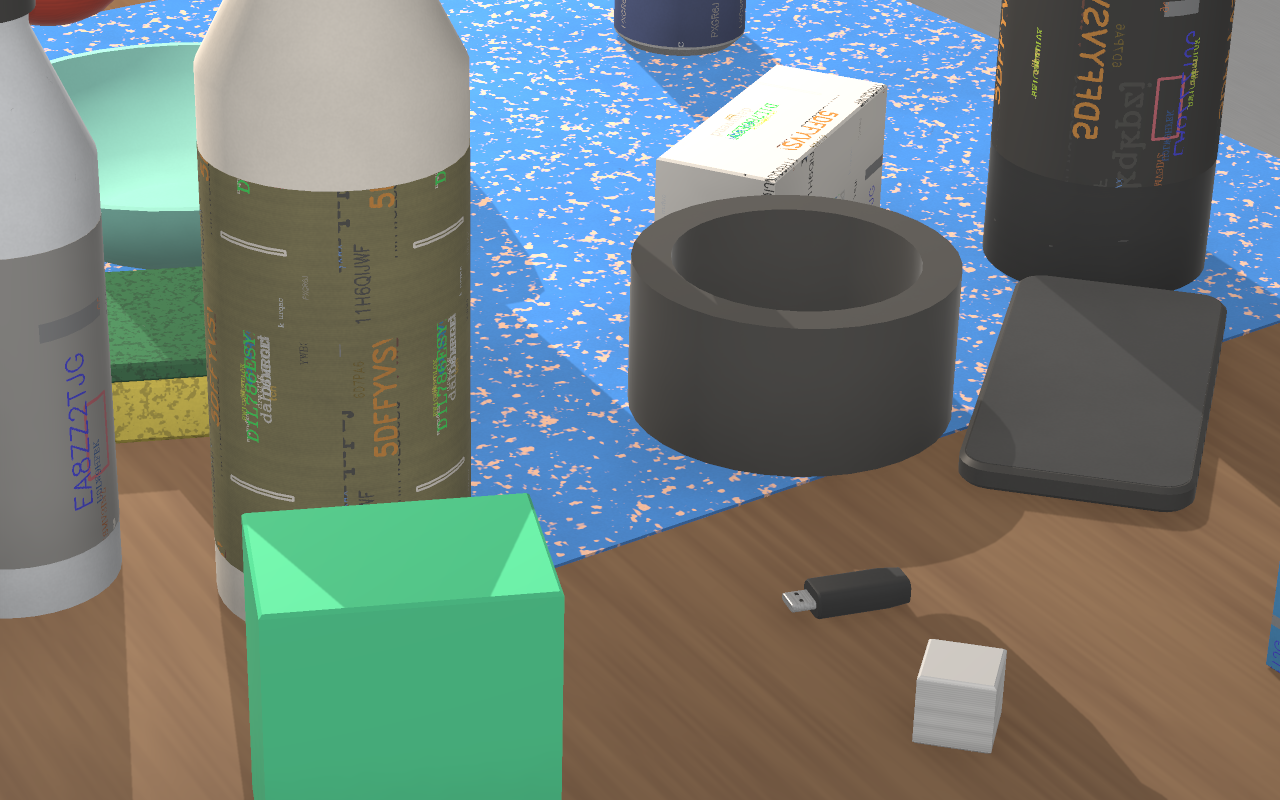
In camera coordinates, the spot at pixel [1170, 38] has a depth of 97.0 centimetres.
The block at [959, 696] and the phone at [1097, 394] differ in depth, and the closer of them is the block.
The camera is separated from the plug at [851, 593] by 81.7 centimetres.
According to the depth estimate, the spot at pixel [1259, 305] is 100.7 centimetres from the camera.
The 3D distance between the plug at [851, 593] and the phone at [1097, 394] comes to 14.7 centimetres.
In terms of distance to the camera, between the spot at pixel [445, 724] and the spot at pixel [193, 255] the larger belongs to the spot at pixel [193, 255].
